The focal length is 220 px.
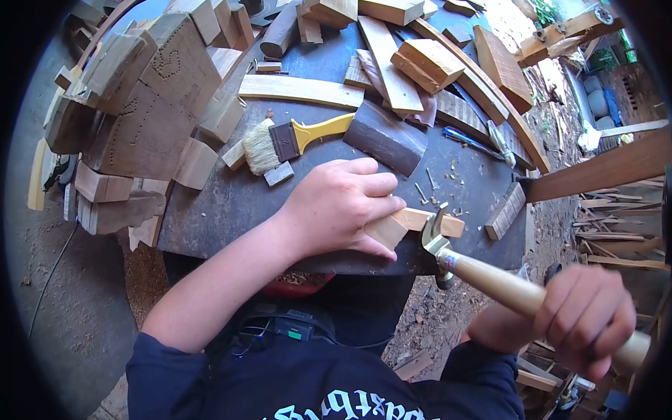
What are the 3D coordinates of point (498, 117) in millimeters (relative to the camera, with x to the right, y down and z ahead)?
(259, -152, 261)

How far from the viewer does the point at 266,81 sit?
0.242 meters

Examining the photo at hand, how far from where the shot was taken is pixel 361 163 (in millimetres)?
212

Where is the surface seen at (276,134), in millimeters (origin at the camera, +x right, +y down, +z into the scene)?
(-65, -82, 225)

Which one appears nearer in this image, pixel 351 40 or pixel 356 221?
pixel 356 221

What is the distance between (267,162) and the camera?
0.773 ft

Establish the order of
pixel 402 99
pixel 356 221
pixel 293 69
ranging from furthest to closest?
pixel 293 69 > pixel 402 99 > pixel 356 221

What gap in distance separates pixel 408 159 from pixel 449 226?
100mm

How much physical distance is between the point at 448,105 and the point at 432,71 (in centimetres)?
7.6

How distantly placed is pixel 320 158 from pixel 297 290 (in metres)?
0.349

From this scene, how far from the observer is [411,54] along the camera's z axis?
0.210 meters

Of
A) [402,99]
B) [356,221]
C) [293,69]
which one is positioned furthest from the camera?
[293,69]

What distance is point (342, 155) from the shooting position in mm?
265

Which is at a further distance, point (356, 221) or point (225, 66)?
point (225, 66)

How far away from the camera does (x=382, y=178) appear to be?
20.8 centimetres

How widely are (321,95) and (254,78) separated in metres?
0.096

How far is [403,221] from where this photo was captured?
248 mm

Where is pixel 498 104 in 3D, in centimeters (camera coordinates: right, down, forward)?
(26.5, -17.7, 25.9)

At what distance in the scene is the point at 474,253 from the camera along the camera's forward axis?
0.949ft

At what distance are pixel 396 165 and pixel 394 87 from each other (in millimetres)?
100

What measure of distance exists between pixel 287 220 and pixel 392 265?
148 millimetres

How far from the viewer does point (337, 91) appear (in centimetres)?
25.6

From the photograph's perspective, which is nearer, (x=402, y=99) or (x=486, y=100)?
(x=402, y=99)
